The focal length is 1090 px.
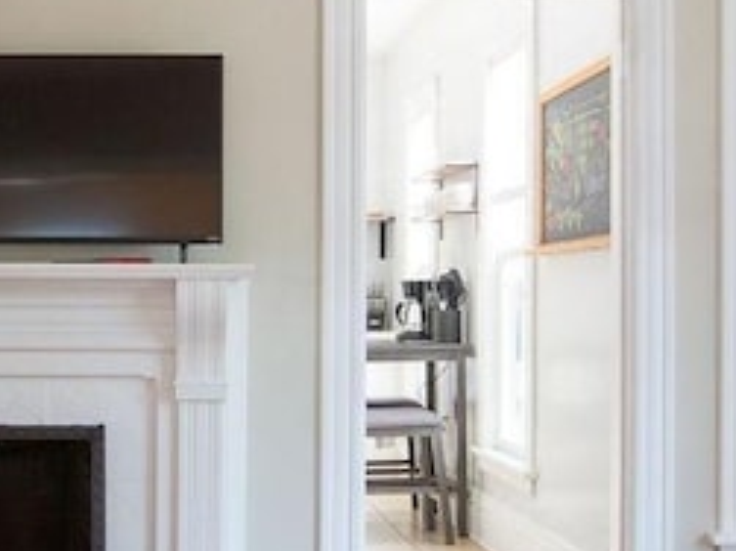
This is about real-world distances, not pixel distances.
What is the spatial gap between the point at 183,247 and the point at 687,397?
5.03 feet

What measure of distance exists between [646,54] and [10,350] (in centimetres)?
201

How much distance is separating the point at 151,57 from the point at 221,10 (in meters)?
0.27

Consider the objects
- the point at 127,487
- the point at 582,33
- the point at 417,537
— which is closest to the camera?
the point at 127,487

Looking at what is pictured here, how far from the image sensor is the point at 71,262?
9.76 feet

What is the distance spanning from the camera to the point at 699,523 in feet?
11.1

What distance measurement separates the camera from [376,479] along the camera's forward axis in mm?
5214

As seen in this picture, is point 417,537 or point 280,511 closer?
point 280,511

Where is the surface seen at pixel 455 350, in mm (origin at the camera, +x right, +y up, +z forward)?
(381, -345, 5135)

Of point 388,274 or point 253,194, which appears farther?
point 388,274

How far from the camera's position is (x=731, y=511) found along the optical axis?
339 centimetres

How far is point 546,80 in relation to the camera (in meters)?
4.44

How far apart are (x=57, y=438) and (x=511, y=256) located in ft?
8.37

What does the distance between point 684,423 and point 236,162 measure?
1.51 metres

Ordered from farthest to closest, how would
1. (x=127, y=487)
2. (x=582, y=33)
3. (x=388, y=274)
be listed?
1. (x=388, y=274)
2. (x=582, y=33)
3. (x=127, y=487)

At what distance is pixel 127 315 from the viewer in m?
2.90

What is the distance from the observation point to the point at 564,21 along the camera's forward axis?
4.24 meters

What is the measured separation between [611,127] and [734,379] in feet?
2.74

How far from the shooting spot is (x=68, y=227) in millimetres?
2938

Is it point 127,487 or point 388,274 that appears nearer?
point 127,487

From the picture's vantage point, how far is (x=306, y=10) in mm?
3172

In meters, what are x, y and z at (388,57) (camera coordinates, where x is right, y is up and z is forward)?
(0.11, 1.41, 7.24)

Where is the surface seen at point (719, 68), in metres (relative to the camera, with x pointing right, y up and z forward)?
(0.99, 0.59, 3.40)
